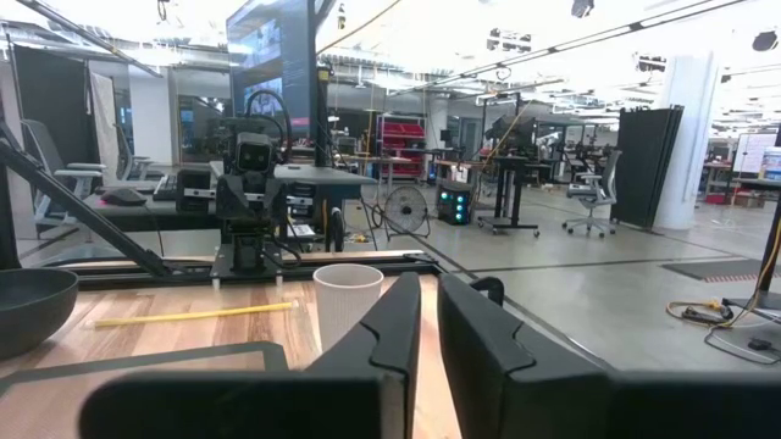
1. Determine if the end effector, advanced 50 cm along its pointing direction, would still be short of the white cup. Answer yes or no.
no
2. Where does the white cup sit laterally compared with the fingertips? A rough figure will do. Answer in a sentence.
The lateral offset of the white cup from the gripper fingertips is 6 cm to the left.
